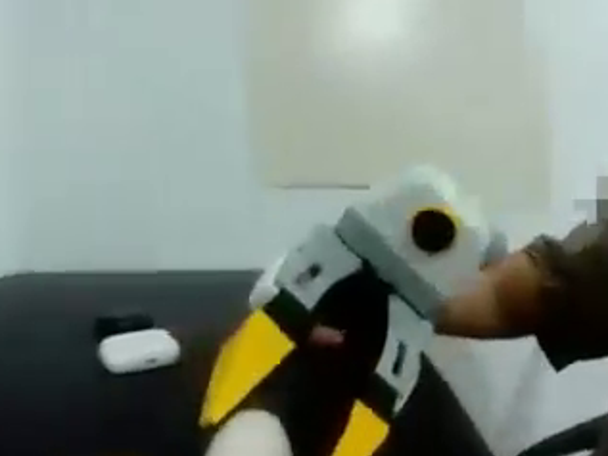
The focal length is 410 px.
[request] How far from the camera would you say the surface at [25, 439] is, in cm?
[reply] 15.6 centimetres
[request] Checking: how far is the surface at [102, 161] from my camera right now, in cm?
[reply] 73.9 centimetres
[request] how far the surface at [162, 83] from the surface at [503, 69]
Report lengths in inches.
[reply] 28.2 inches
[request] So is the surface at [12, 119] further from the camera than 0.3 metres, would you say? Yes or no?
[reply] yes
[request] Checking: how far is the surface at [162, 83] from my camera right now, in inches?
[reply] 28.9 inches
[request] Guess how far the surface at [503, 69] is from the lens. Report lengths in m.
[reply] 0.769 metres
